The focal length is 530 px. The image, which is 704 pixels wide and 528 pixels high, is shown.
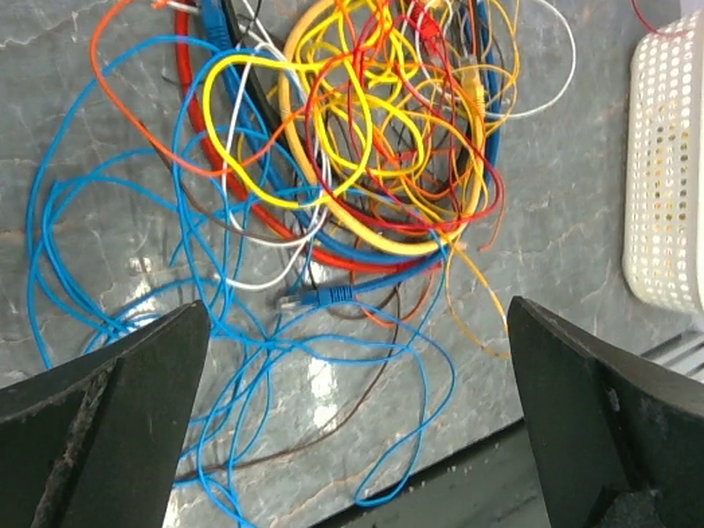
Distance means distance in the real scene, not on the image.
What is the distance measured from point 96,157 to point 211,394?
0.413 ft

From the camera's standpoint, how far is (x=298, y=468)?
30.4 centimetres

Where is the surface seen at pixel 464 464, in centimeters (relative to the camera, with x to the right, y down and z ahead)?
(8.4, 15.0, 39.7)

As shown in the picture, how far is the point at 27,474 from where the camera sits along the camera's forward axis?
0.234 ft

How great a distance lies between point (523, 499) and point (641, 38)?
0.521m

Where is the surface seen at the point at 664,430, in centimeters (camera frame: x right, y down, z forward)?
(4.4, 2.3, 7.3)

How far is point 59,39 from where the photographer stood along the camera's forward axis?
0.221 m

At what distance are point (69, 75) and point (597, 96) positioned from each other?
1.597 feet

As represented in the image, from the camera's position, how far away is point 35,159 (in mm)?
217

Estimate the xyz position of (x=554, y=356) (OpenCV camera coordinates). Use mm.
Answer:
(44, 20, 113)

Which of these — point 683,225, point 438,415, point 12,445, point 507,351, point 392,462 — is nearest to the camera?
point 12,445

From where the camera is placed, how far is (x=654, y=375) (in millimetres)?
89

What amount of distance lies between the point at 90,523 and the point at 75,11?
0.716 feet

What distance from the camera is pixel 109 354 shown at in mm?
104

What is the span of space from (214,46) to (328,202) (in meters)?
0.091

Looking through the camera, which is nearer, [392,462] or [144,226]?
[144,226]

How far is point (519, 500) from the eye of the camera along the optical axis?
1.449 feet

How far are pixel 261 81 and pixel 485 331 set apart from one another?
25.3 centimetres

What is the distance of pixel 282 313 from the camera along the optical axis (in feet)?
0.958

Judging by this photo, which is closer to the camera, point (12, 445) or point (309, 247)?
point (12, 445)

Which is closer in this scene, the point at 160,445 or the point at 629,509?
the point at 629,509

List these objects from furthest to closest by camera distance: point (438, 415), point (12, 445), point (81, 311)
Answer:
point (438, 415)
point (81, 311)
point (12, 445)

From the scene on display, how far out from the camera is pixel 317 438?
31.2cm
